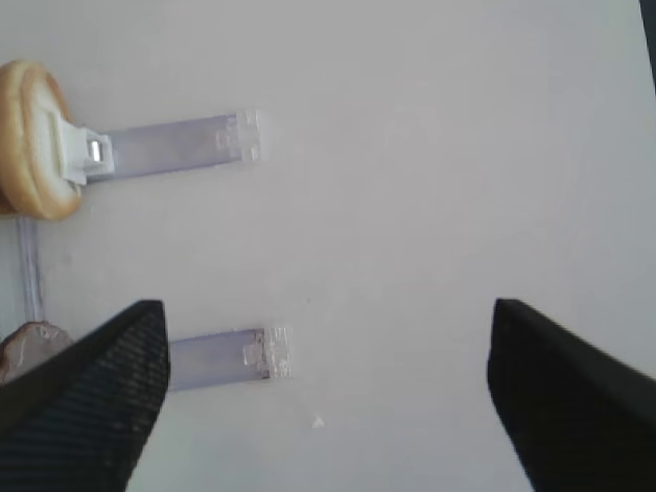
I want to know how far point 354,419 is from the camera. Give it in cm.
35.3
Find the distance between point 551,375 and the camera. Give it in cm.
9.4
Estimate the camera's range to point 78,426. Give it in cm.
8.4
please estimate depth for point 294,331
Give it in cm.
35.4
camera to point 601,16 distance pls
Give it in cm.
35.0
Which sits in front relative to the camera, point 640,457 or point 375,116?
point 640,457
How far apart are point 294,331 and point 78,426 in real space, point to point? Give it in cm.
27.2
